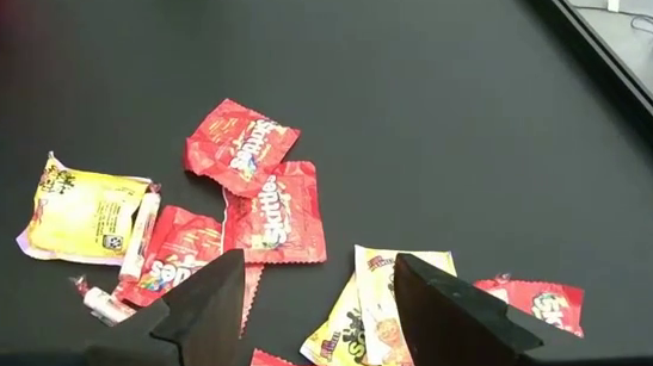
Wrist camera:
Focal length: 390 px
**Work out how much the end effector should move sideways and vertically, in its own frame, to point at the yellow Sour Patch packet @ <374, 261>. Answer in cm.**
Go 4.7 cm right and 7.8 cm down.

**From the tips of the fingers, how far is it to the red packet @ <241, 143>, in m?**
The gap is 0.208 m.

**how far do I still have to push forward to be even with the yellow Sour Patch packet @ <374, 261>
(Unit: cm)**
13.9 cm ahead.

